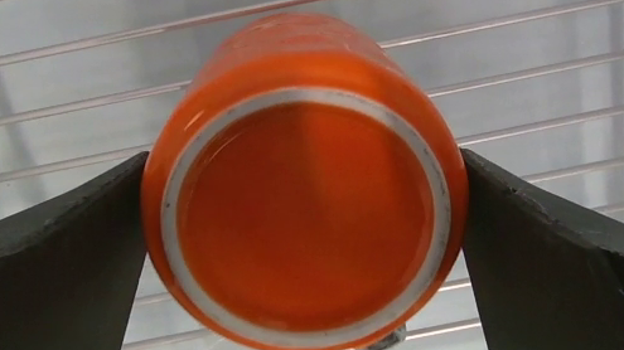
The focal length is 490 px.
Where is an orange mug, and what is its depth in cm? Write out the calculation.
Pixel: (306, 180)
Endpoints: (190, 86), (416, 312)
Span in pixels = √((416 − 190)² + (312 − 86)²) = 320 px
True span ≈ 7.9 cm
Distance = focal length × true span / span in pixels = 490 × 7.9 / 320 = 12.1 cm
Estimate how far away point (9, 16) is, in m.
0.229
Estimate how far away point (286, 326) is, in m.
0.122
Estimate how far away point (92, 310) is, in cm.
10.3
